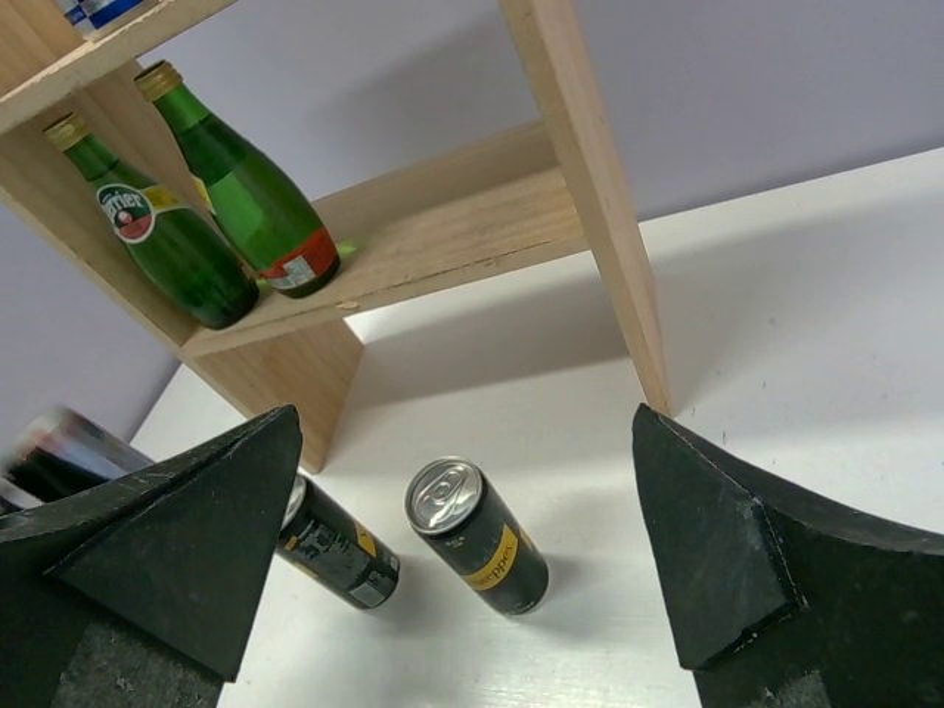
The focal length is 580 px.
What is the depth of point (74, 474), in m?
0.310
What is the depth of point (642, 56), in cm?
58.3
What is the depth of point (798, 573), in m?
0.070
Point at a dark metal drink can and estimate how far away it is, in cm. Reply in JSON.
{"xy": [64, 456], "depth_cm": 30.7}
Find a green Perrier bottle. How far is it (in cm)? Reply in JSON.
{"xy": [260, 210], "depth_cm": 42.6}
